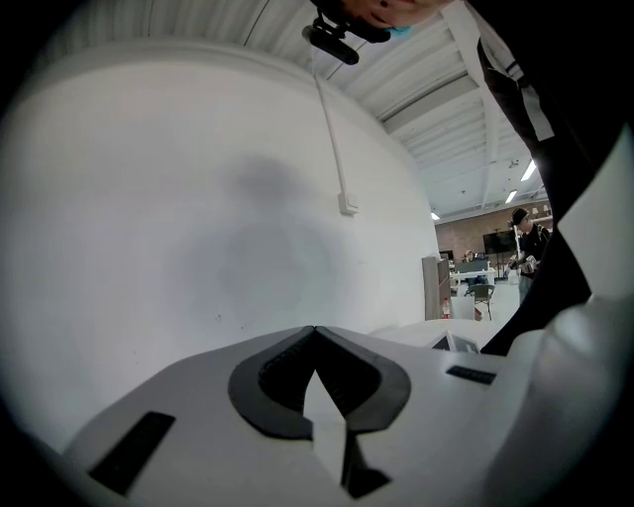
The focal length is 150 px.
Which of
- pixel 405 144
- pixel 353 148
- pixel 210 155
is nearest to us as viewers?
pixel 210 155

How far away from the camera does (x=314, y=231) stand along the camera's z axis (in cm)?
52.5

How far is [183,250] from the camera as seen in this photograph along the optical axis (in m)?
0.294

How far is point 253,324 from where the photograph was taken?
369 mm

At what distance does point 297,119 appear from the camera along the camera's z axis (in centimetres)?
55.6

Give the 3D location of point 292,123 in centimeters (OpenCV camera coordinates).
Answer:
(-10.0, -57.0, 53.6)

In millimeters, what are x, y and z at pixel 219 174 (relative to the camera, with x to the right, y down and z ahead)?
(-274, -222, 357)

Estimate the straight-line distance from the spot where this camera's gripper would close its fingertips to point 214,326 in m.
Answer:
0.357

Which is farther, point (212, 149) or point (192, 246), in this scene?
point (212, 149)

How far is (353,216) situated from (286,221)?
1.105 feet

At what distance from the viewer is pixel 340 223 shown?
1.991 feet

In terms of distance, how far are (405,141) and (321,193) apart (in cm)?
195.3

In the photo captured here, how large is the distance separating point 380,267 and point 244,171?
73.5cm

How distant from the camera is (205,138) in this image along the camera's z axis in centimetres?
33.1

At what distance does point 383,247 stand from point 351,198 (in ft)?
1.163

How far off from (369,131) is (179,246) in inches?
56.67

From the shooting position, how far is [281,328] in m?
0.412

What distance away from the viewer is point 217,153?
0.354 metres

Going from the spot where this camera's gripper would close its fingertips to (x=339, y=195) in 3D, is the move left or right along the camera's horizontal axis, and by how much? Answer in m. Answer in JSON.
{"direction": "right", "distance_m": 0.094}

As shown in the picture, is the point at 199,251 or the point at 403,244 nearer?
the point at 199,251

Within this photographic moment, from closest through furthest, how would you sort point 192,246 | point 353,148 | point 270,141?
point 192,246, point 270,141, point 353,148

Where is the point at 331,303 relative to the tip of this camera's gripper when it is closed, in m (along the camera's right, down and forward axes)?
(0.050, 0.134, 0.416)

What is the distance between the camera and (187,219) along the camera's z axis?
0.304 m

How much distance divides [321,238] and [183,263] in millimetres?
426

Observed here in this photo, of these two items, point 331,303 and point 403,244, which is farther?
point 403,244

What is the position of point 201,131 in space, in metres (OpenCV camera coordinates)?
(-0.357, -0.380, 0.322)

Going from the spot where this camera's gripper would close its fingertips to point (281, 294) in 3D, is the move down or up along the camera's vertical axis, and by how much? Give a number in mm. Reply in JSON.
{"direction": "down", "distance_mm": 72}
